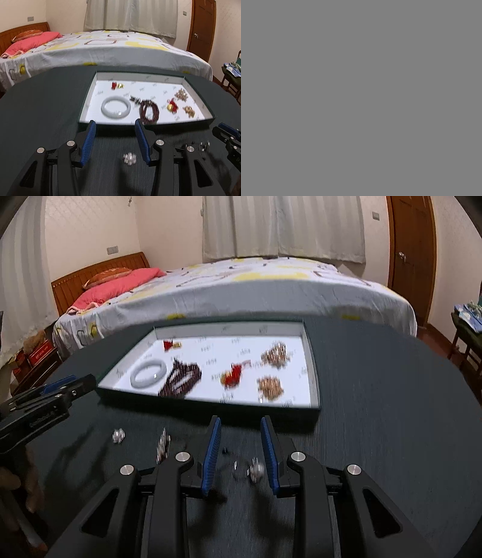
If you measured from the camera, would pixel (161, 94) or pixel (164, 106) be closer?
Pixel (164, 106).
Does the camera see pixel (135, 97) from a shorter distance than pixel (179, 86)?
Yes.
Which is farther away in this picture, pixel (148, 69) or pixel (106, 139)?
Pixel (148, 69).
Depth of pixel (148, 51) from the viewer?
About 517mm.
I want to know how far pixel (161, 94) is from pixel (135, 97).
About 93mm.
